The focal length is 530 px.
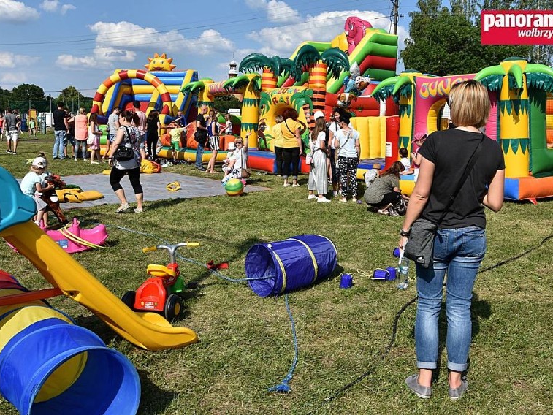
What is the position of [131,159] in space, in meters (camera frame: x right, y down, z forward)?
(-2.26, -0.74, 8.23)

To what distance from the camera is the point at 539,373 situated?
11.7 ft

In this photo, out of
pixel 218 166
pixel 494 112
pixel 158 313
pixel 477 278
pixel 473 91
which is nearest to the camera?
pixel 473 91

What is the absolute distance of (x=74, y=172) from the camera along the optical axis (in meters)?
14.1

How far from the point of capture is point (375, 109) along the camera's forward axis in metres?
17.0

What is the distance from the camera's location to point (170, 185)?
38.2 ft

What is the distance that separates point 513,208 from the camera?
945cm

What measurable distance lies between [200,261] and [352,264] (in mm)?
1740

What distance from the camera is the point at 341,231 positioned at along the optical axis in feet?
25.4

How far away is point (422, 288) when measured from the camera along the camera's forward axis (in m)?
3.25

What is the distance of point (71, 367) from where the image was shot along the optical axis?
3.22 meters

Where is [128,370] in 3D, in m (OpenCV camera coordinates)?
(-0.82, 0.91, 2.95)

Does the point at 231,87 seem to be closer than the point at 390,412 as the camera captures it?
No

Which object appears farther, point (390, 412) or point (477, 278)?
point (477, 278)

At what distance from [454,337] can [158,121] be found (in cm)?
1541

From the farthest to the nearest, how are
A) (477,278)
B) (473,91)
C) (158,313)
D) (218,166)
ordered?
(218,166) > (477,278) > (158,313) > (473,91)

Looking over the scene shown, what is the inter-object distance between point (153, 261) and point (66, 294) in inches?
110

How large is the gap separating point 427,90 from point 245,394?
9211mm

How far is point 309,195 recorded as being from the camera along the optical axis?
10.5 m

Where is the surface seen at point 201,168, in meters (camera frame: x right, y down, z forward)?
(-2.23, -1.17, 15.88)

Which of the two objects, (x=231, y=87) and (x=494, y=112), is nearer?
(x=494, y=112)

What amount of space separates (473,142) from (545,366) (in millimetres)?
1760

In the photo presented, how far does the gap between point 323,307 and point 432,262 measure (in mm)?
1742
